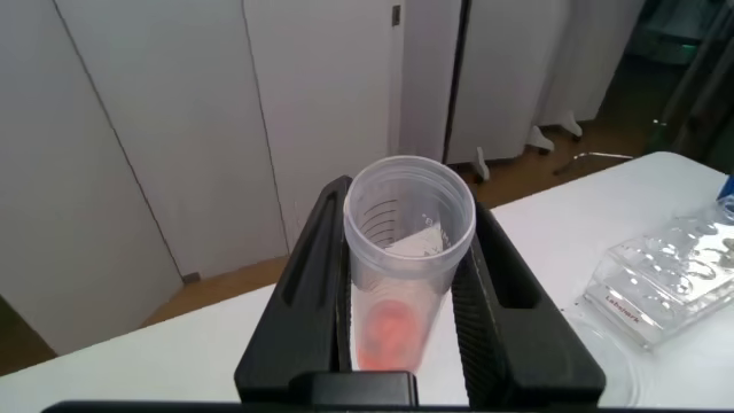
Input: What's the camera's distance to the point at 541,145?
Output: approximately 198.0 cm
Input: The point at 225,163: more than 60 cm from the lens or not?
Output: yes
Input: i need the depth for the point at 96,262
Output: approximately 105.5 cm
Input: Is it the case that the point at 703,87 is closer to the camera than the point at 52,220?
Output: no
Input: Give me the depth of the point at 353,158.
Output: approximately 111.1 cm
